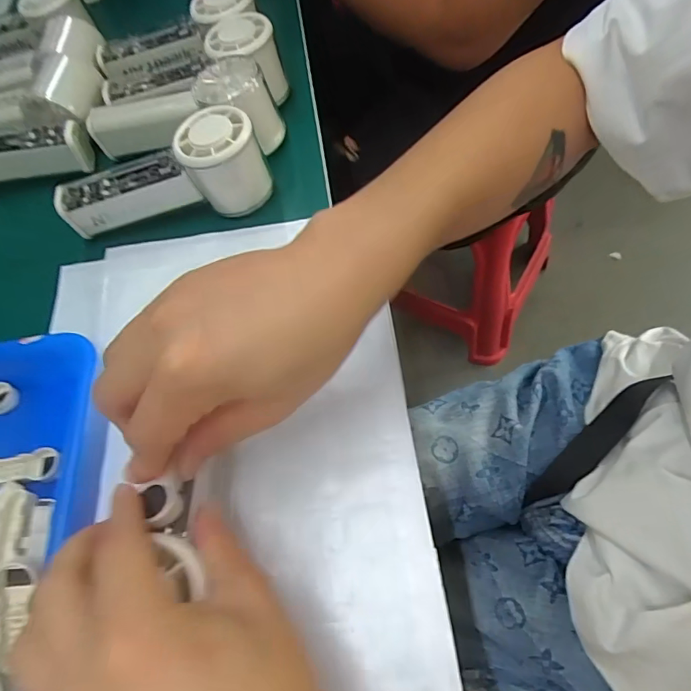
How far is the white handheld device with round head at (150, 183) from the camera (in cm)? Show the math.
Endpoints: (61, 218), (260, 146)
Real span ≈ 16.0 cm
Apparent span = √((260 - 61)² + (218 - 146)²) = 212 px
Focal length ≈ 480 px
Depth = focal length × real span / apparent span = 480 × 16.0 / 212 = 36.2 cm
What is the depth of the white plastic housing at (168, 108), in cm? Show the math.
Endpoints: (86, 125), (283, 119)
Real span ≈ 16.0 cm
Apparent span = √((283 - 86)² + (125 - 119)²) = 197 px
Depth = focal length × real span / apparent span = 480 × 16.0 / 197 = 39.0 cm
